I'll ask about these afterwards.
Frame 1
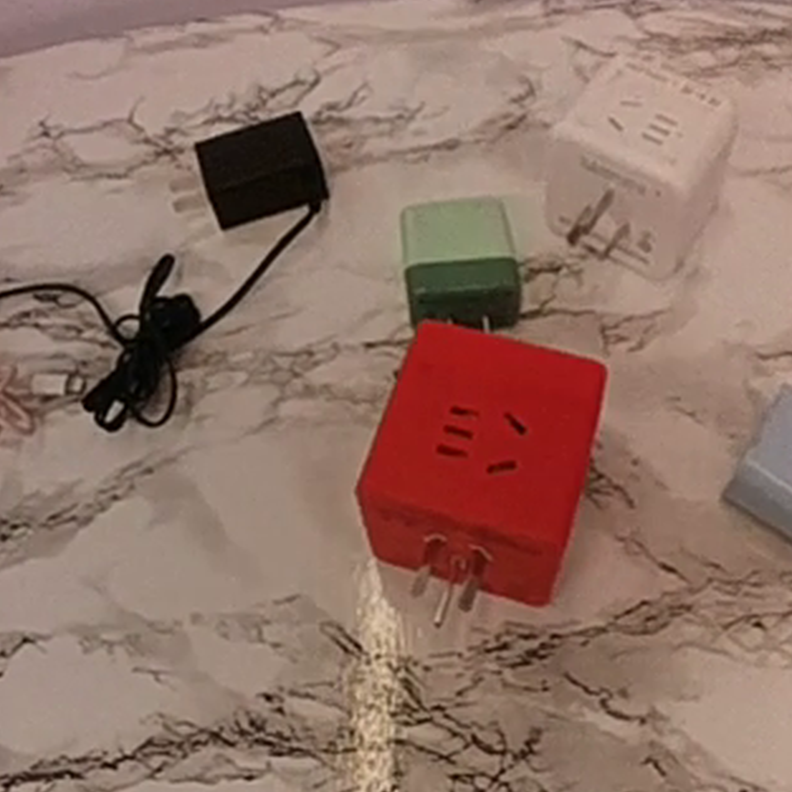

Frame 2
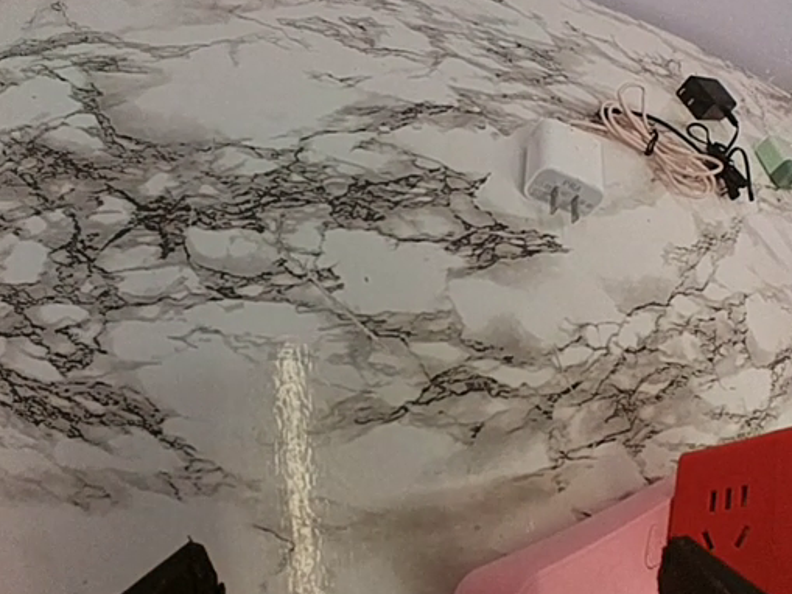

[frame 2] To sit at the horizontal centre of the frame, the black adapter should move left.
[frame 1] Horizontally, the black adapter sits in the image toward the left.
